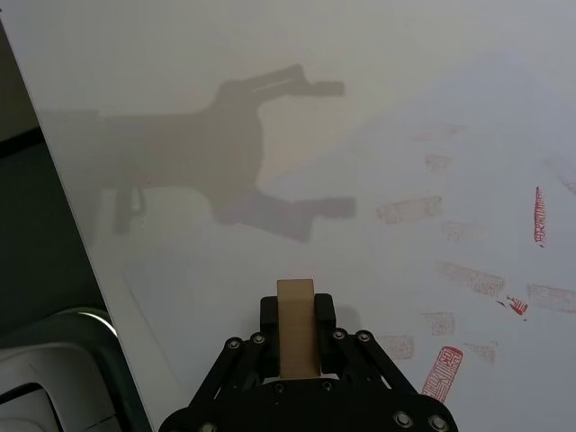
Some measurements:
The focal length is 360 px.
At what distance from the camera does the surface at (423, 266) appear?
About 21.4 cm

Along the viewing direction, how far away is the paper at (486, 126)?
About 23.9 cm

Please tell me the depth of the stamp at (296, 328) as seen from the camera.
About 16.0 cm

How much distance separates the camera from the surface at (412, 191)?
About 22.8 cm

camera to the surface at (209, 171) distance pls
About 23.4 cm

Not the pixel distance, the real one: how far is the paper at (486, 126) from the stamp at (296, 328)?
About 19.0 cm

